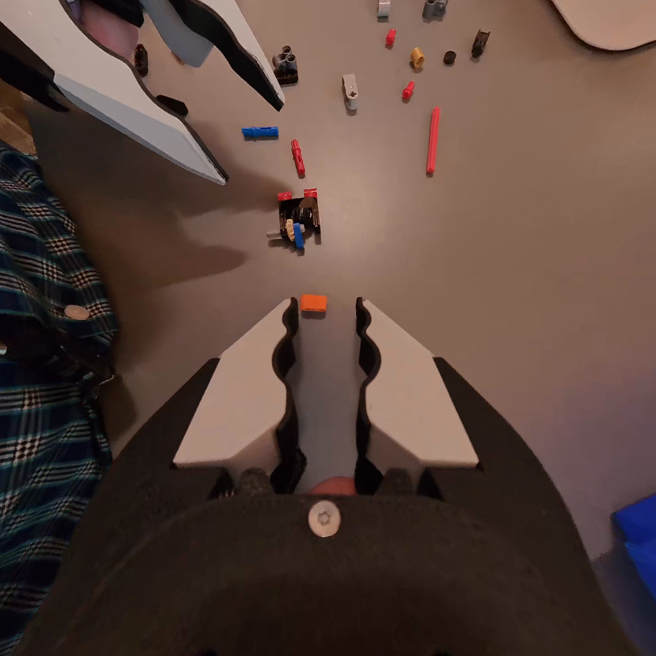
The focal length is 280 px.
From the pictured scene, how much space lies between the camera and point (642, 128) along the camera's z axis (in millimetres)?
178

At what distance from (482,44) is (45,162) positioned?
1.026ft

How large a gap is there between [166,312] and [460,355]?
178mm

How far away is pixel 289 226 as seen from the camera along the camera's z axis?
164mm

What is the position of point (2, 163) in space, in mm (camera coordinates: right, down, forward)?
(-191, -96, 161)

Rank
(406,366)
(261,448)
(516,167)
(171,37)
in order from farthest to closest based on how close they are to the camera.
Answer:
(516,167)
(171,37)
(406,366)
(261,448)

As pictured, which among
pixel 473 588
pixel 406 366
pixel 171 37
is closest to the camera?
pixel 473 588

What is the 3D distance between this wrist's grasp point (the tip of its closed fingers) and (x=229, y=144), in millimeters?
136

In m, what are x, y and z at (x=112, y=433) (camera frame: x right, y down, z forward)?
(-0.124, 0.060, 0.158)

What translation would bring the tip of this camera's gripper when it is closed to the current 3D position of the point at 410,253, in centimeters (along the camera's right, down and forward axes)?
(5.1, -3.1, 1.8)

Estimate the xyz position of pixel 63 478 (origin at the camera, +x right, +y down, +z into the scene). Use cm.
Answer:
(-12.3, 7.0, 12.7)

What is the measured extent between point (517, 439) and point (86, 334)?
0.196 m

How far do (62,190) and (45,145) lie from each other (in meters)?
0.040

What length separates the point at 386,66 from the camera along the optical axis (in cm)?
19.5

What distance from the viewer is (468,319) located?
162 mm

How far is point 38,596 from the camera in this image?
124mm

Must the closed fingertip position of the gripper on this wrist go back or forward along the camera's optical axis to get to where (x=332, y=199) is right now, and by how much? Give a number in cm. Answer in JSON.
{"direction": "forward", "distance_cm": 2.7}

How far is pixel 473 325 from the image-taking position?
0.527 feet

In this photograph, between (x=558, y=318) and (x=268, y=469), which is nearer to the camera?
(x=268, y=469)

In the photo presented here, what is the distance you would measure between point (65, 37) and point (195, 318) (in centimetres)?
12.3

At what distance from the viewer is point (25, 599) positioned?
119 millimetres

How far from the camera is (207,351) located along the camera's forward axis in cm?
16.5

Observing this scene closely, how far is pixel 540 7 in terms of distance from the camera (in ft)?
0.650

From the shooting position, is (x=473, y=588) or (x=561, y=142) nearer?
(x=473, y=588)

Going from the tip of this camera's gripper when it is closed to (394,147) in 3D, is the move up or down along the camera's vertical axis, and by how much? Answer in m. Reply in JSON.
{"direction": "up", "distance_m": 0.106}

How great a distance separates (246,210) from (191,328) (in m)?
0.084
